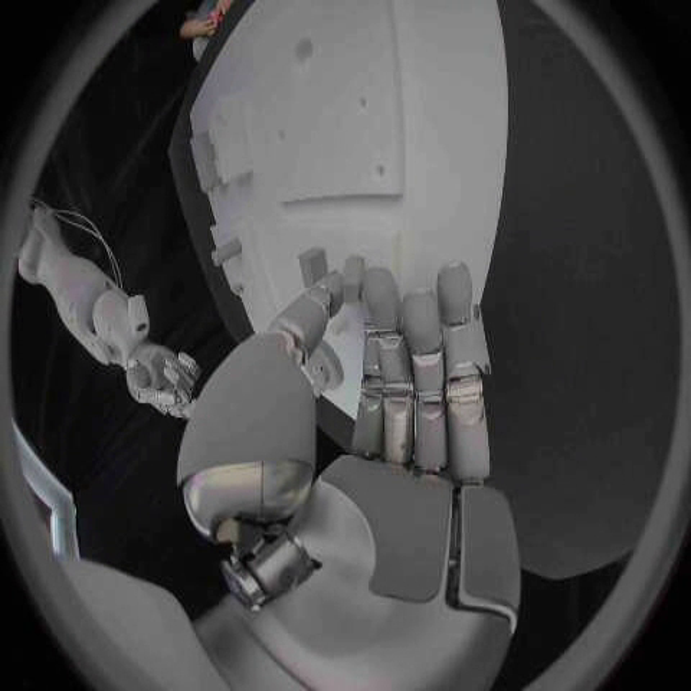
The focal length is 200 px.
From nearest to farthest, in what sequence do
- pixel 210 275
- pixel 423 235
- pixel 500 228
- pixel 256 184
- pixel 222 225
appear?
pixel 500 228
pixel 423 235
pixel 256 184
pixel 222 225
pixel 210 275

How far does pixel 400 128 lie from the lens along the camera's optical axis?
76 millimetres

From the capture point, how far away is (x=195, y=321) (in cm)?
103.0

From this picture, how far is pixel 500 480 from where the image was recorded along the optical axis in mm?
162

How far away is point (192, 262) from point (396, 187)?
4.302 feet

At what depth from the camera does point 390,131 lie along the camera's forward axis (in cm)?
7.6

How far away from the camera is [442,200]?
87 mm

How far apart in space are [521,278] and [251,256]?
263 millimetres

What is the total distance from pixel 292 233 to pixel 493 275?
0.156 meters

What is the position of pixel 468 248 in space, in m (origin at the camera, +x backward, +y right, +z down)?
(-0.091, 0.063, -0.041)

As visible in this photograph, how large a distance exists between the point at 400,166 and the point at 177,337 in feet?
4.608

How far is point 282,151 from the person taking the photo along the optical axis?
118 millimetres

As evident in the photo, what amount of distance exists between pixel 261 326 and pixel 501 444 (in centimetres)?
37.0

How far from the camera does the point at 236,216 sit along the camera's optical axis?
20.9 cm

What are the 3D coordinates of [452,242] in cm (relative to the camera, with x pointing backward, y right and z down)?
(-9.5, 5.6, -4.4)

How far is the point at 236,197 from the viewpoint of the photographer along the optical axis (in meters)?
0.191

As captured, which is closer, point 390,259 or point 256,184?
point 390,259

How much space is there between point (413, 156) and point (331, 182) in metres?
0.052

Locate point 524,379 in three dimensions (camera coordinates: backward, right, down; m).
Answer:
(-0.105, 0.120, 0.019)

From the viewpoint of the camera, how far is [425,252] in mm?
107

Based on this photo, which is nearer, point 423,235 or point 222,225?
point 423,235

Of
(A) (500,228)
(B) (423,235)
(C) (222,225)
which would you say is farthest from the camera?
(C) (222,225)

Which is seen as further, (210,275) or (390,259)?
(210,275)
